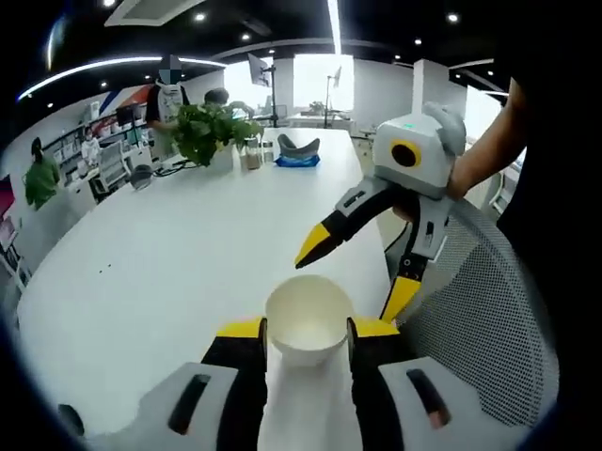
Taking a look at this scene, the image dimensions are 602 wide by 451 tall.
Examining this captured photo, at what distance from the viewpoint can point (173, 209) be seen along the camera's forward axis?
50.5 cm

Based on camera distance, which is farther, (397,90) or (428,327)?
(397,90)

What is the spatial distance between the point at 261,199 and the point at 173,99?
140.0cm

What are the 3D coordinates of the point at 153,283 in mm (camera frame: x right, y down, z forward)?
(-288, 112, 285)

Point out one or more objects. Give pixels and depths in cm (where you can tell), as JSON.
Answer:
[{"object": "potted plant", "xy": [212, 132], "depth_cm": 59.3}, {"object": "white table", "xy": [169, 263], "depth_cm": 33.1}, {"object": "white paper cup", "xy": [308, 321], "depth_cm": 14.5}, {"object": "grey mesh chair", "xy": [489, 319]}]

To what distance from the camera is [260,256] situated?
1.179ft

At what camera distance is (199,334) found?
224 millimetres

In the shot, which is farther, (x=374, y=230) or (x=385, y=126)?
(x=374, y=230)

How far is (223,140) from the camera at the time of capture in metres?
0.66

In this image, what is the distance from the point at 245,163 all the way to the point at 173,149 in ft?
2.83

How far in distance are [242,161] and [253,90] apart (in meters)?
5.13

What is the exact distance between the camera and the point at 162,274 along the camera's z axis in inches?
11.99

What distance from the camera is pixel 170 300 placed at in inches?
10.33

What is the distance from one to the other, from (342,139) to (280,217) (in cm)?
105.1

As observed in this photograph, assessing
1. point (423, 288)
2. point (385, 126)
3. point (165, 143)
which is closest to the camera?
point (385, 126)

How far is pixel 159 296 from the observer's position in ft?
0.87

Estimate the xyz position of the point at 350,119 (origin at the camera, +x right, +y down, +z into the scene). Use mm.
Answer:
(769, -1800, 3024)

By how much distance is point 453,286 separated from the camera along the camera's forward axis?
0.752ft
